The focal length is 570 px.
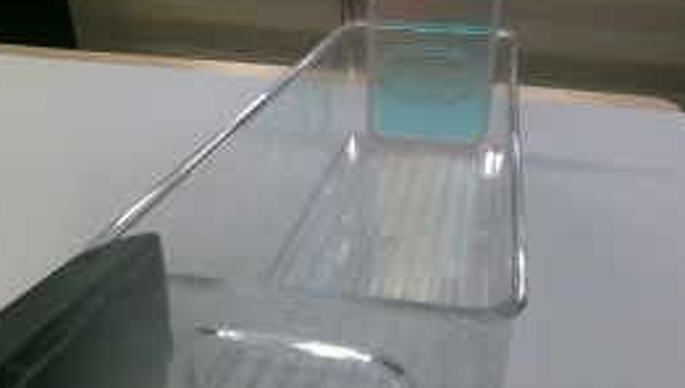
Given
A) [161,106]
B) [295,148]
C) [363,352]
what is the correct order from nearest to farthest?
[363,352] → [295,148] → [161,106]

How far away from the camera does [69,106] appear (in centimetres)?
43.6

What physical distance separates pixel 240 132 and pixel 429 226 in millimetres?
113

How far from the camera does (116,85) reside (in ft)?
1.550

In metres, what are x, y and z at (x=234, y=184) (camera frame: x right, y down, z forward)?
(-0.037, -0.003, 0.205)

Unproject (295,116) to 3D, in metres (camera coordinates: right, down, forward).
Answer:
(-0.021, -0.035, 0.261)

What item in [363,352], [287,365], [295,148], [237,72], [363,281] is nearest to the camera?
[363,352]

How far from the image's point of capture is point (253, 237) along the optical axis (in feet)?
0.744

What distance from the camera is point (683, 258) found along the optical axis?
0.817 ft

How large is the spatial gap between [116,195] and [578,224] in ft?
0.793

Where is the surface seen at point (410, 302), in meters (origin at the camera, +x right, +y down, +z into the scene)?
(0.014, 0.022, 0.116)

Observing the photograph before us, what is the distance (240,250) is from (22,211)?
0.153m

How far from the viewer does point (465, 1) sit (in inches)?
12.53

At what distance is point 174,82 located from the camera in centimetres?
47.9

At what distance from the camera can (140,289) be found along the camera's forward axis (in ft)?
0.275

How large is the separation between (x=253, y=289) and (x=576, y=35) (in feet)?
4.999

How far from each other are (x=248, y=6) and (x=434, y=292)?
4.860ft

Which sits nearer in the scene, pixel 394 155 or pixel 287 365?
pixel 287 365

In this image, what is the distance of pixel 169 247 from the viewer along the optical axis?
0.167 metres

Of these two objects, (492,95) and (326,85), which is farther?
(492,95)

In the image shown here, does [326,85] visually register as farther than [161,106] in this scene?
No

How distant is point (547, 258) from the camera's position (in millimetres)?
253

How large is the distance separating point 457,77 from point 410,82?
29mm
